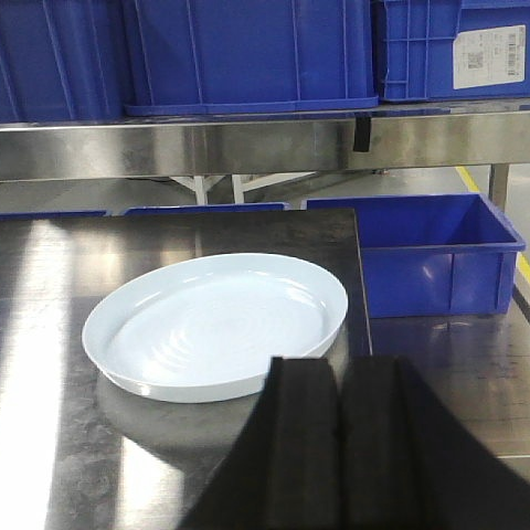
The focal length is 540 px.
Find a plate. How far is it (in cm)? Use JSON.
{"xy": [193, 330], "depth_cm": 39.9}
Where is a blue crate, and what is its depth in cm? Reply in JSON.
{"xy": [438, 253], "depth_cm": 108.8}
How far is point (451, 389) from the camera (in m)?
0.94
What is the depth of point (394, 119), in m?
0.59
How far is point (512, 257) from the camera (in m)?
1.09
